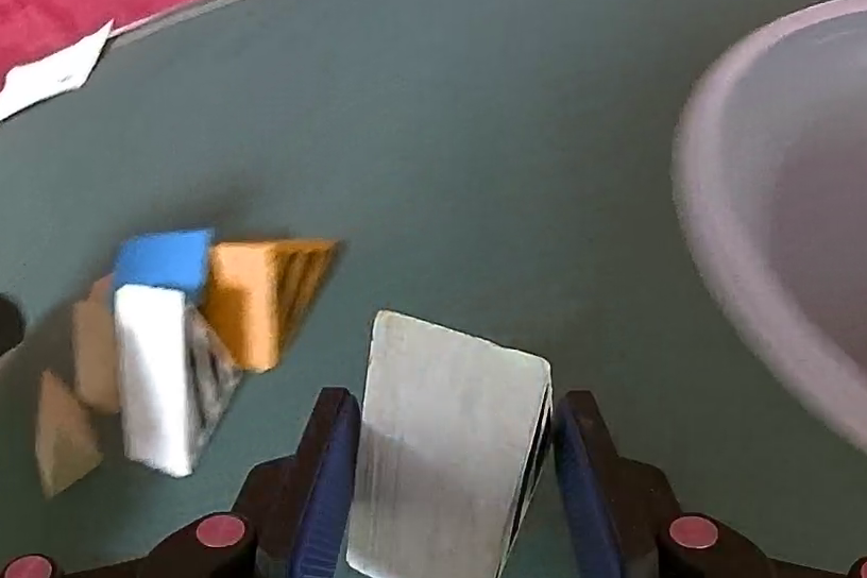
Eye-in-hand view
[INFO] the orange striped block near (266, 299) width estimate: 3.6 centimetres
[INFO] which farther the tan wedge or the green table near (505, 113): the green table
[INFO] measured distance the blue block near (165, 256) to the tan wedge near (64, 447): 7.7 centimetres
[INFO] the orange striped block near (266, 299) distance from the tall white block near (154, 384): 4.6 centimetres
